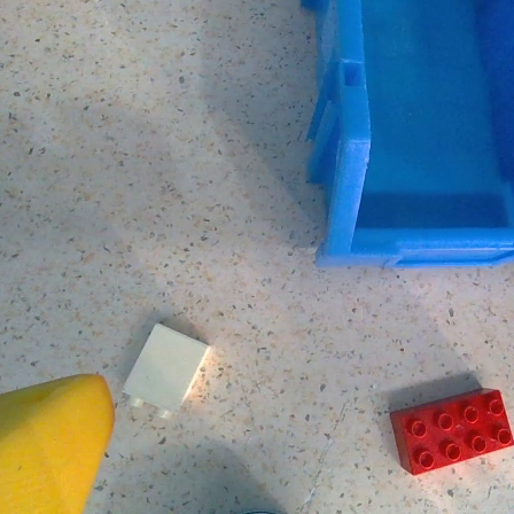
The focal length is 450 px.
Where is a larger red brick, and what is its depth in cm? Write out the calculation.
Location: (453, 429)
Edge pixels: (397, 446), (506, 416)
Size in the image = sqrt((506 - 397)**2 + (446 - 416)**2) = 113 px
Real size ~ 6.6 cm
Distance = focal length * real size / size in the image = 450 * 6.6 / 113 = 26.3 cm
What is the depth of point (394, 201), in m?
0.299
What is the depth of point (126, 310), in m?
0.253
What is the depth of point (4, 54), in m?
0.278
